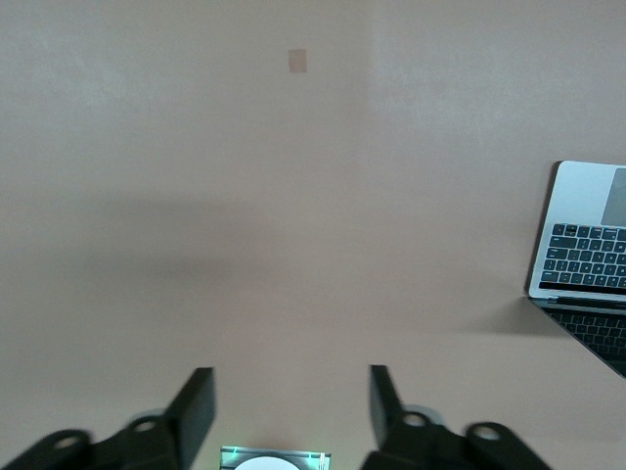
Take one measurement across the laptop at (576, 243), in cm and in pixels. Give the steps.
True size ≈ 24.6 cm
Opposite edges: (576, 162), (576, 338)
Size in pixels = 338 - 162 = 176 px
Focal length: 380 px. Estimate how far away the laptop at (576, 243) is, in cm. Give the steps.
Depth = focal length × true size / size in pixels = 380 × 24.6 / 176 = 53.1 cm
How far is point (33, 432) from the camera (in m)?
0.66
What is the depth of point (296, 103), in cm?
52.0
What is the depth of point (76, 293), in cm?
59.3
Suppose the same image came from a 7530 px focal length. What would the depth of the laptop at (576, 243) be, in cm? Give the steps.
Depth = focal length × true size / size in pixels = 7530 × 24.6 / 176 = 1052.5 cm
